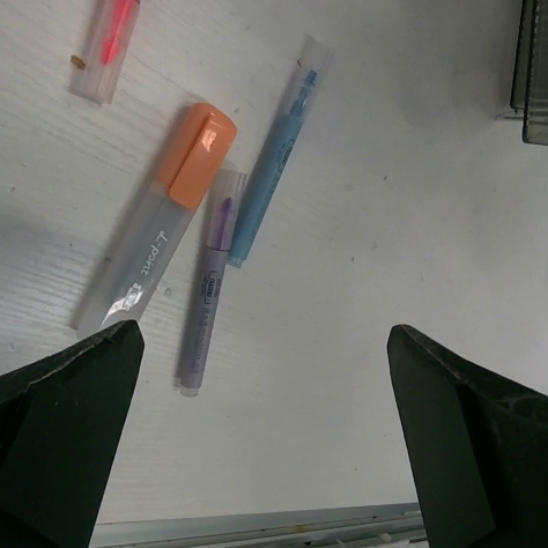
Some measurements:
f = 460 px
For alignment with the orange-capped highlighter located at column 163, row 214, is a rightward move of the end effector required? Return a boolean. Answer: false
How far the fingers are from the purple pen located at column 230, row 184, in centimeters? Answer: 9.6 cm
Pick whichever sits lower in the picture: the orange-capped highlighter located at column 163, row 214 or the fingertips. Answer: the fingertips
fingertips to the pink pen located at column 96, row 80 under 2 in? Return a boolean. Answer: false
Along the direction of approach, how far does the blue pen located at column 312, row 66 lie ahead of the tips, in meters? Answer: 0.151 m
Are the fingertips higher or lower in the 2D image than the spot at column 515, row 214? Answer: lower
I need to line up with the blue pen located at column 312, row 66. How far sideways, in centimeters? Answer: 2.1 cm to the right
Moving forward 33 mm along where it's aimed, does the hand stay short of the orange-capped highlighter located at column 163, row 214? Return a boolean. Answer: true
